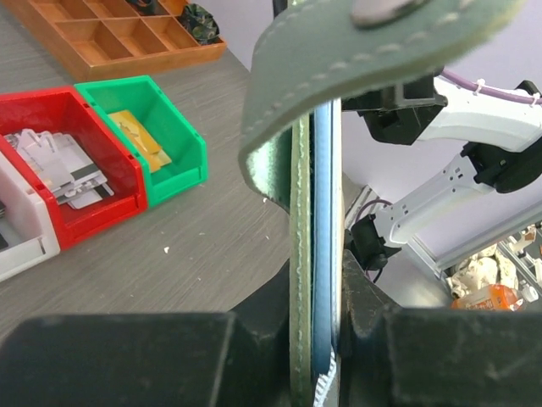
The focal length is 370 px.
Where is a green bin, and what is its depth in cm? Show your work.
Position in the image: (130, 93)
Endpoints: (118, 79), (186, 189)
Apparent span = sqrt((186 - 118)^2 + (189 - 79)^2) = 129 px
Real span ≈ 18.5 cm
Distance from the camera = focal length * real span / apparent span = 370 * 18.5 / 129 = 53.1 cm
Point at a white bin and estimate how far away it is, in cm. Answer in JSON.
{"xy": [24, 226], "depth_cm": 39.8}
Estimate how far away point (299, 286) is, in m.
0.086
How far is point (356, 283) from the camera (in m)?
0.099
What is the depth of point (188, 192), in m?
0.602
